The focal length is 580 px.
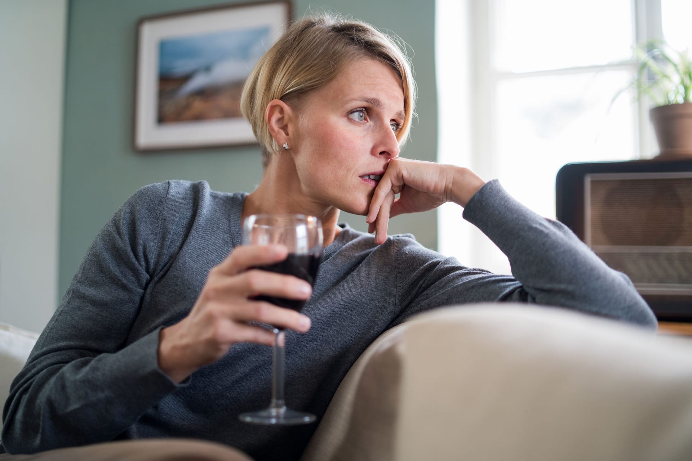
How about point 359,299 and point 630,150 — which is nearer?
point 359,299

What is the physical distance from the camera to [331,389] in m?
1.10

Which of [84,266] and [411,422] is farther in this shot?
[84,266]

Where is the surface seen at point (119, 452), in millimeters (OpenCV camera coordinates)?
(-215, 211, 550)

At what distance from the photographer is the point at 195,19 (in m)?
2.64

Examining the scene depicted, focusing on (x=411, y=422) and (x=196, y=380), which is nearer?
(x=411, y=422)

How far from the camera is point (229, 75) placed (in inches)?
103

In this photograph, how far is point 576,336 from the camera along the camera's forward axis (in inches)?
20.4

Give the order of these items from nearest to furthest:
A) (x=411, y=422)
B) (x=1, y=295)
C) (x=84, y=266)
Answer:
(x=411, y=422) → (x=84, y=266) → (x=1, y=295)

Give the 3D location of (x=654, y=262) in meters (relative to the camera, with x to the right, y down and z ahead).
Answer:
(0.65, 0.07, 1.21)

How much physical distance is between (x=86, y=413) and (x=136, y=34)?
7.78 feet

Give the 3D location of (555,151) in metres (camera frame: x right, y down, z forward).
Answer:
(0.96, -0.36, 2.65)

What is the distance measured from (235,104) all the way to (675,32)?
194 cm

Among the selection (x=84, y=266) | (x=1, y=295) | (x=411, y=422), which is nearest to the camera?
(x=411, y=422)

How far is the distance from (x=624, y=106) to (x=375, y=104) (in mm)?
1783

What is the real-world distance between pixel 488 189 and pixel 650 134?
1.78m

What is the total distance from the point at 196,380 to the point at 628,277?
891 millimetres

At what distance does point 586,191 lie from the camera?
1229mm

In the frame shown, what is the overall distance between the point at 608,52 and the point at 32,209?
272 centimetres

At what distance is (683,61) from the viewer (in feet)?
4.98

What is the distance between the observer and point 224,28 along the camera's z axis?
2598 millimetres

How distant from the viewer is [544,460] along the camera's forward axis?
50 cm

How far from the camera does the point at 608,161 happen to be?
4.06 ft
